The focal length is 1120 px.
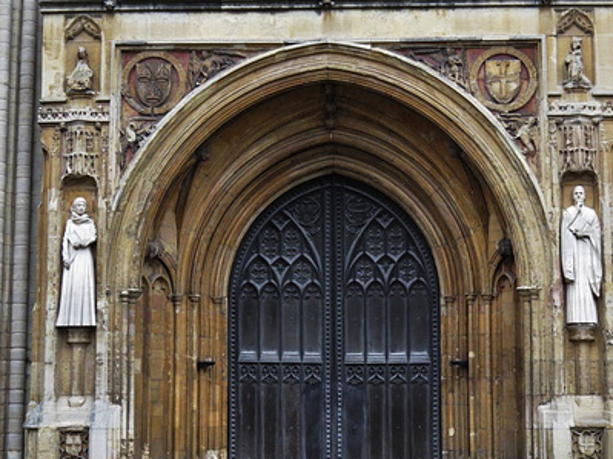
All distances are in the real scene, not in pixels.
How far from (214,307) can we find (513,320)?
169 inches

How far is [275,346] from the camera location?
53.8 ft

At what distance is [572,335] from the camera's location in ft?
46.6

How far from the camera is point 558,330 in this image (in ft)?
46.5

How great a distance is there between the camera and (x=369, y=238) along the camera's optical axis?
16.6 metres

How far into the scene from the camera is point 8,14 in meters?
15.7

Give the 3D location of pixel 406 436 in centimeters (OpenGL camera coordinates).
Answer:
(144, -299, -1612)

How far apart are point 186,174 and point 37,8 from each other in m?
3.15

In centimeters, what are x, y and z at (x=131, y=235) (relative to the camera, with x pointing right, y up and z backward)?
(-231, -8, -1482)

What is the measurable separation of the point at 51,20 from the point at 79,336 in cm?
426

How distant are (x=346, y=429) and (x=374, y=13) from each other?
5.90 metres

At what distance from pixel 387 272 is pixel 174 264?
10.2 feet

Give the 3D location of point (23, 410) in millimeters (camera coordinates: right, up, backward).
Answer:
(-3843, -2465, -15292)

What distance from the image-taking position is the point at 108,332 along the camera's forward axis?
14540 millimetres

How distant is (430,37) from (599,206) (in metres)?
3.14

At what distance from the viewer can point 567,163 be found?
14.5m

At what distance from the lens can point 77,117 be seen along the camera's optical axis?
48.9 feet

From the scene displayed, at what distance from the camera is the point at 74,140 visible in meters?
14.8
